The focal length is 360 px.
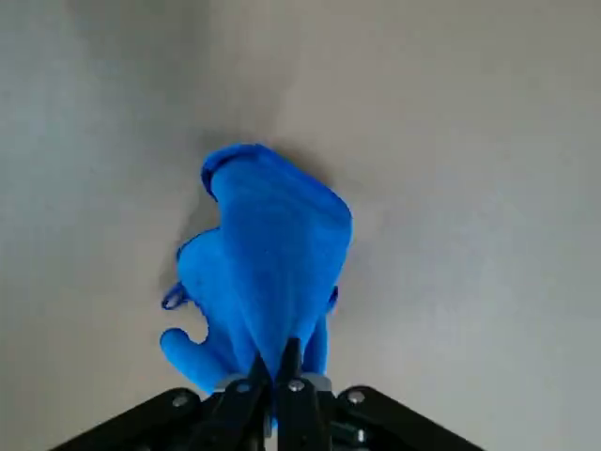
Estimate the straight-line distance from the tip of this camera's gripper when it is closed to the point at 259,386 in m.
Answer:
0.040

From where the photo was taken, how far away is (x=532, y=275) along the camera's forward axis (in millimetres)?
259

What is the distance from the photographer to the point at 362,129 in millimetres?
244

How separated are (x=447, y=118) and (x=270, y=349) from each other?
0.623 feet

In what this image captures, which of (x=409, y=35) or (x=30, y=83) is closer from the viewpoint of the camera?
(x=409, y=35)

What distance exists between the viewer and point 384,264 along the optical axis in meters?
0.265

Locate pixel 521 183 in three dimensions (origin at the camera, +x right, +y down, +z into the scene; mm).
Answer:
(149, -29, 245)

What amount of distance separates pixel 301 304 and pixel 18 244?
0.259m

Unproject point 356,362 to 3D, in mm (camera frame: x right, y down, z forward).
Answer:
(43, 106, 286)

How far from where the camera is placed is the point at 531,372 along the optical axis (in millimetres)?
277

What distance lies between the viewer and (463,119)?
23.8 cm

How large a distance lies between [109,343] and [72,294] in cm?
5.0

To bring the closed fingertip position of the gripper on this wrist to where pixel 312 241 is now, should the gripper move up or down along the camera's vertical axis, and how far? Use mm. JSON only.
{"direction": "up", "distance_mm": 47}

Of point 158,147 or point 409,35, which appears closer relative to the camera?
point 409,35

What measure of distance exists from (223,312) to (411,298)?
0.483 ft

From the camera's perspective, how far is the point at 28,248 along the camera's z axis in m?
0.284

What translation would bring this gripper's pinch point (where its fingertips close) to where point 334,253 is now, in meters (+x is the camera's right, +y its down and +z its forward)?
(0.025, -0.042, 0.027)

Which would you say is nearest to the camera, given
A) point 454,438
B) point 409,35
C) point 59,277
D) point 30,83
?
point 454,438

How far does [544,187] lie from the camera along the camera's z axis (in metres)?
0.244

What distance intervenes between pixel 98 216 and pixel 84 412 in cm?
18.1

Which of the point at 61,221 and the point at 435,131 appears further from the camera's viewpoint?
the point at 61,221

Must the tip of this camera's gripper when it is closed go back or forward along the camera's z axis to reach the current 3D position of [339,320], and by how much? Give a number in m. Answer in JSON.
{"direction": "forward", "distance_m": 0.123}

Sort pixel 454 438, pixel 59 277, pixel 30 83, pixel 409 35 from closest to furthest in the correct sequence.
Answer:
pixel 454 438
pixel 409 35
pixel 30 83
pixel 59 277

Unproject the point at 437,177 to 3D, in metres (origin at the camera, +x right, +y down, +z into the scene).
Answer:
(0.092, -0.034, 0.248)

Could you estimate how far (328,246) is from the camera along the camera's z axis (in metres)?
0.182

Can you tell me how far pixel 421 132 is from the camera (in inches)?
9.51

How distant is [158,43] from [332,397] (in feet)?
0.797
